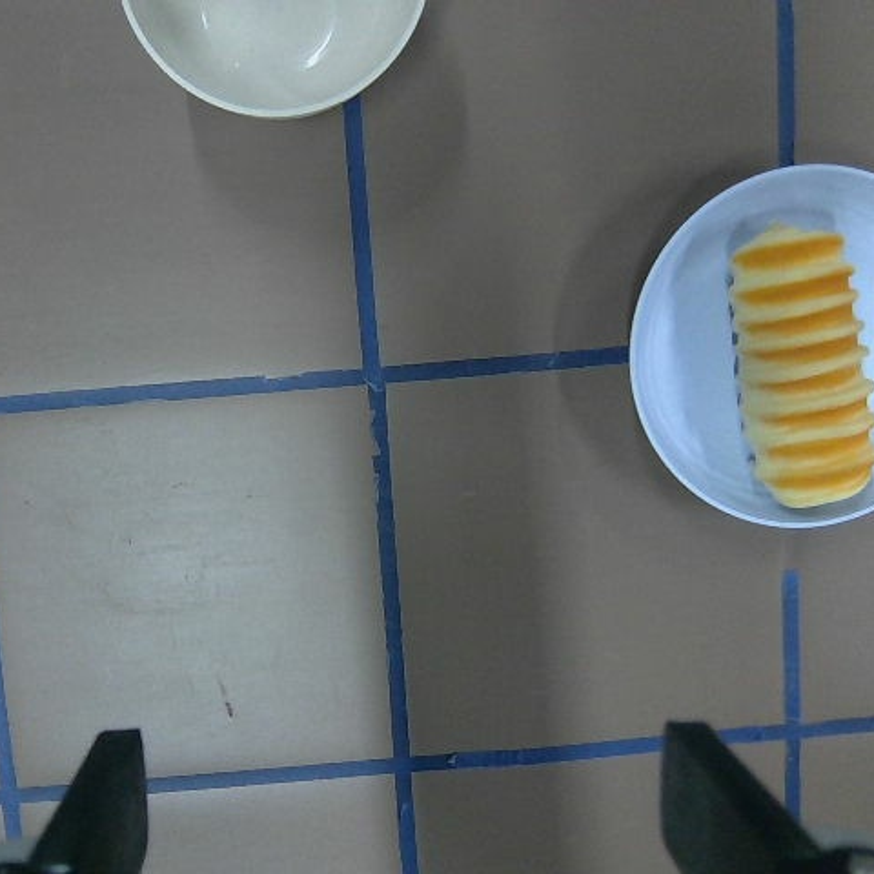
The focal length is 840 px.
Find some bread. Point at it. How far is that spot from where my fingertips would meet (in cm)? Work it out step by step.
Where the fingertips would meet: pixel (398, 743), depth ≈ 16.0 cm
Bread: pixel (807, 414), depth ≈ 45.1 cm
Forward = object depth - fingertip depth = 45.1 - 16.0 = 29.1 cm
Right of the fingertips ≈ 24.1 cm
Down from the fingertips ≈ -7.1 cm
Total distance = √(forward² + right² + down²) = √(29.1² + 24.1² + (-7.1)²) = 38.4 cm
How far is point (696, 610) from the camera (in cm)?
51.0
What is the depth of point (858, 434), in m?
0.452
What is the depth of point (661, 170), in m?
0.478
